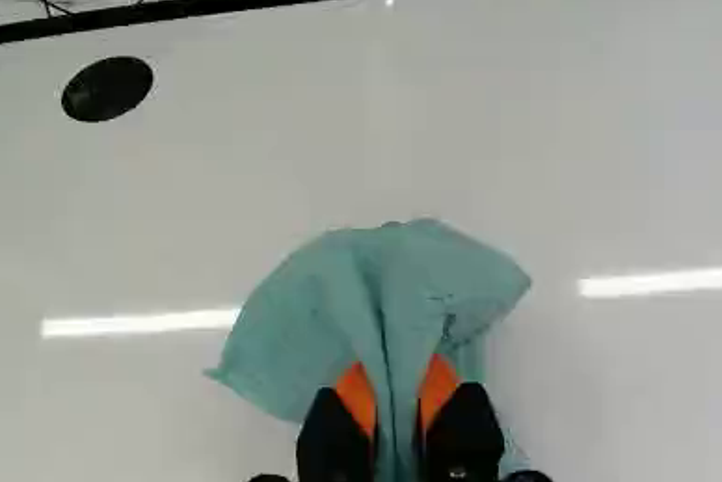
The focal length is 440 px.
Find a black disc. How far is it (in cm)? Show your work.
Location: (110, 88)
Opposite edges: (66, 109), (149, 67)
Size in the image = √((149 - 66)² + (109 - 67)²) = 93 px
Real size ≈ 8.8 cm
Depth = focal length × real size / size in the image = 440 × 8.8 / 93 = 41.6 cm
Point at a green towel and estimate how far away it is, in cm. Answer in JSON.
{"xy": [387, 296], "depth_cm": 16.2}
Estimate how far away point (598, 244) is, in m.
0.322
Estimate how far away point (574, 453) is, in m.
0.260
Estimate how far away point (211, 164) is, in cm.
38.3
